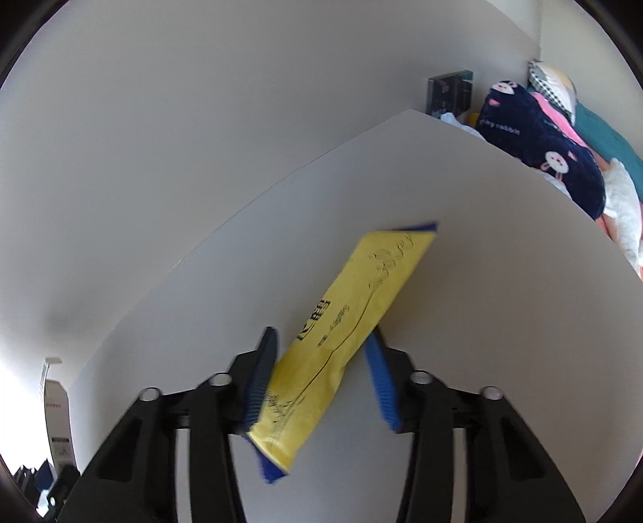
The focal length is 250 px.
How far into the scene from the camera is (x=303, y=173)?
0.201 meters

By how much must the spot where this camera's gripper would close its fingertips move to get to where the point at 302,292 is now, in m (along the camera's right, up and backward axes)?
(-0.012, 0.024, -0.016)

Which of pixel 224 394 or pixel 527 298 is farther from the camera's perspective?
pixel 527 298

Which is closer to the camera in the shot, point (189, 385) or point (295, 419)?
point (295, 419)

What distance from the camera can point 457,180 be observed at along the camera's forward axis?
0.176 metres

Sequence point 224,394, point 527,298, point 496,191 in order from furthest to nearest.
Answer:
point 496,191 > point 527,298 > point 224,394

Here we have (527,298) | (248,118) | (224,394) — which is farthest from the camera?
(248,118)

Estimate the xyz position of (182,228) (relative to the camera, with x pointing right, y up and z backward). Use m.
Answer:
(-0.102, 0.031, -0.159)

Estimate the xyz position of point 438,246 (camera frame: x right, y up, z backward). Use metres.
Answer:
(0.076, 0.016, -0.147)

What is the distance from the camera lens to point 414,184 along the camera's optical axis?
7.00 inches

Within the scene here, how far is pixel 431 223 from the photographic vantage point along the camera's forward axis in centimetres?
15.7

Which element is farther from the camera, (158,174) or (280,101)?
(280,101)

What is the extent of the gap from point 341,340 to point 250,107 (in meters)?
0.157

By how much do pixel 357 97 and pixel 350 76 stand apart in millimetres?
25

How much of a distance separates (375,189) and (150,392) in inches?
7.34

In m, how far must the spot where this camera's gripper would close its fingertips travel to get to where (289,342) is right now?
0.018

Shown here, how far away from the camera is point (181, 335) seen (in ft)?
0.462

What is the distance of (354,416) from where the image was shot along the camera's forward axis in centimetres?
10.6

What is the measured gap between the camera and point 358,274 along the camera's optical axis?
119 millimetres

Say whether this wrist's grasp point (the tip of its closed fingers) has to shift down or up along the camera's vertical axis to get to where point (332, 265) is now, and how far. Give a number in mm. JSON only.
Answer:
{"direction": "up", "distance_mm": 40}

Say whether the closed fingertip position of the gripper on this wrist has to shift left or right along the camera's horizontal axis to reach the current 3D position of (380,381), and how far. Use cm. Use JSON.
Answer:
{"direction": "right", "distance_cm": 2.2}

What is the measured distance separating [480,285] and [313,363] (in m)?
0.110

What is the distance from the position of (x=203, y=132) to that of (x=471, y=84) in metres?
0.462

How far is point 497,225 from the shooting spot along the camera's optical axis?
148mm

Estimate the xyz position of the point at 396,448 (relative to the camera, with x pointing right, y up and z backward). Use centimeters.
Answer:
(3.7, -8.8, -9.4)

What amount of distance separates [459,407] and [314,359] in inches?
2.42

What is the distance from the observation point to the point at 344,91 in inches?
6.97
